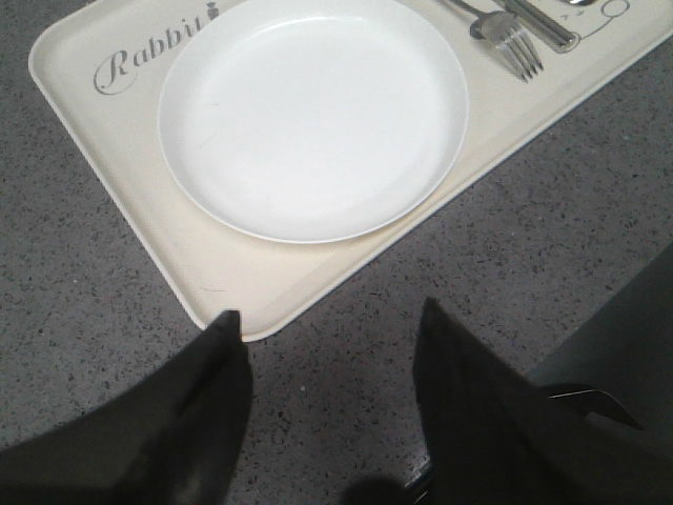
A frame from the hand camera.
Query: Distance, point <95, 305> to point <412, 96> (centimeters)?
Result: 22.4 cm.
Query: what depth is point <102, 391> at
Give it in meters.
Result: 0.267 m.
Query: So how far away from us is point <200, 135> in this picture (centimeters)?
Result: 32.1 cm.
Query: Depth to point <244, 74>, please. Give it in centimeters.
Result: 34.0 cm.
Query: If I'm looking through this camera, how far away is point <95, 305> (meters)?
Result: 0.286 m.
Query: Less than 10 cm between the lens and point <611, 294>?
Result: No.
